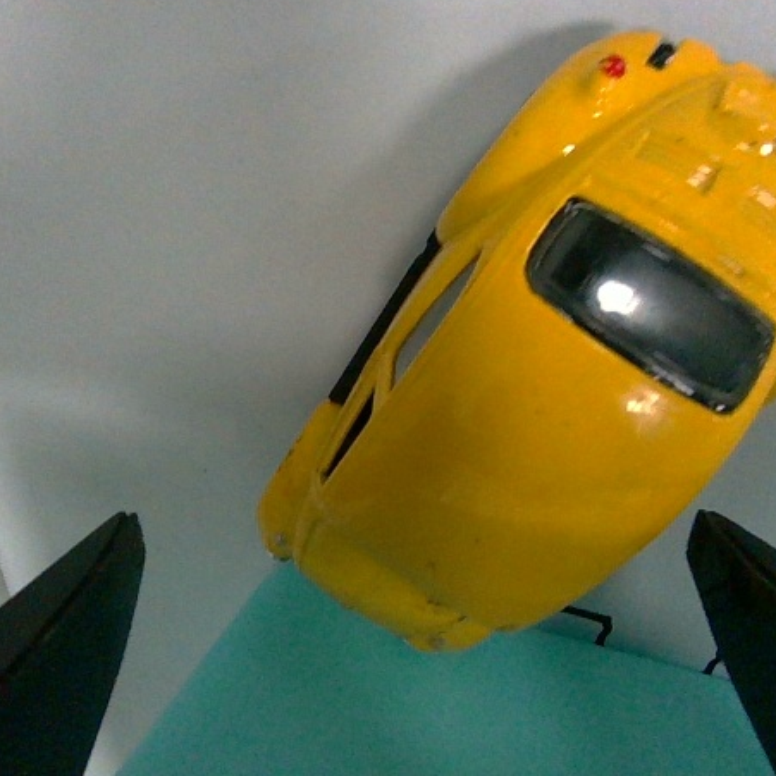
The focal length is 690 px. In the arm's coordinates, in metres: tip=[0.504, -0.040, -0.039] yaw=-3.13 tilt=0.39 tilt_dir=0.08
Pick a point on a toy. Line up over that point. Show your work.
Toy: pixel (644, 264)
Spot straight below the gripper: (403, 517)
Offset right in the image ≈ 0.024 m
Offset up in the image ≈ 0.044 m
Image right, in the arm's axes = (cos(yaw), sin(yaw)) = (cos(-3.13), sin(-3.13)) = (-1.000, -0.012)
Image up, in the arm's axes = (-sin(yaw), cos(yaw)) = (0.012, -1.000)
Move = offset right × image right + offset up × image up = 0.024 × (-1.000, -0.012) + 0.044 × (0.012, -1.000) = (-0.023, -0.044) m
Target = tip + move = (0.504, -0.040) + (-0.023, -0.044) = (0.481, -0.084) m
Distance to move = √((-0.023)² + (-0.044)²) = 0.050 m
Lined up before moving (within 0.02 m)? 0.050 ≥ 0.02, so no
